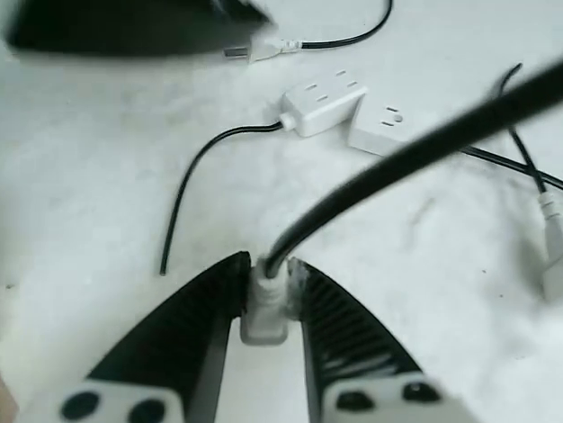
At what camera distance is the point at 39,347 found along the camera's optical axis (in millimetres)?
191

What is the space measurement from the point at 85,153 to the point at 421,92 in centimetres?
22.9

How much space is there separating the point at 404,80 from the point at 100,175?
216 millimetres

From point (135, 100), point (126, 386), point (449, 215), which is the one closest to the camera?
point (126, 386)

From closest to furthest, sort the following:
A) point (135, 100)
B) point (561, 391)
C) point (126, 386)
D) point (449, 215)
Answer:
point (126, 386) → point (561, 391) → point (449, 215) → point (135, 100)

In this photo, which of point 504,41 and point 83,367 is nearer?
point 83,367

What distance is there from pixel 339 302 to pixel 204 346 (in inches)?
1.52

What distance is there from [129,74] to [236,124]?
9.9 centimetres

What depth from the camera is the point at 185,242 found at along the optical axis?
222 mm

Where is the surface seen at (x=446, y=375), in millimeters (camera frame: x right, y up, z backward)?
(75, -74, -188)

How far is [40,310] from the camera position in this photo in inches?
7.92

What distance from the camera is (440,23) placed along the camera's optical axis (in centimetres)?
33.1

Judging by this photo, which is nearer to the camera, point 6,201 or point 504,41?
point 6,201

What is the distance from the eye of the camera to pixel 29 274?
0.21m

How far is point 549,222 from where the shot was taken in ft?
0.70

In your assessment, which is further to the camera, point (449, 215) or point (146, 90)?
point (146, 90)

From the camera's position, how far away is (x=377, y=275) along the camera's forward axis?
0.21 m

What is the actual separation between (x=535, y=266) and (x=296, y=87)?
0.567 ft

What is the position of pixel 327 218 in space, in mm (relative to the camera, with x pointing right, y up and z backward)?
(10, -1, -89)

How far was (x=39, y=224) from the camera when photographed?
22.7cm

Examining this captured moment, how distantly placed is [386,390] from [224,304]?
0.159ft

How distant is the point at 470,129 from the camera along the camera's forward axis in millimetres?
62

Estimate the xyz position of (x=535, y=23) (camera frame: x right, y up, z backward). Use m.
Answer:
(0.205, 0.152, -0.331)
